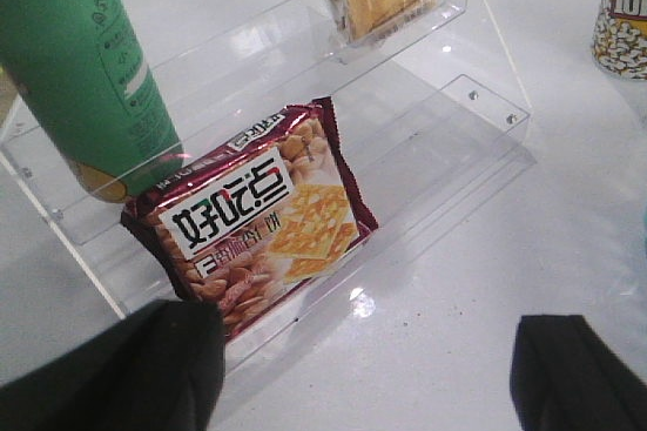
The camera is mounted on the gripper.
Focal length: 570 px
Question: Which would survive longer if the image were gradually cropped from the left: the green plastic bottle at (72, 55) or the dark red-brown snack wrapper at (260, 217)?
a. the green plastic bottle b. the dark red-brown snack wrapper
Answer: b.

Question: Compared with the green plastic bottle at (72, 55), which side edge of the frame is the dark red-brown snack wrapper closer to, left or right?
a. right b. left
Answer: a.

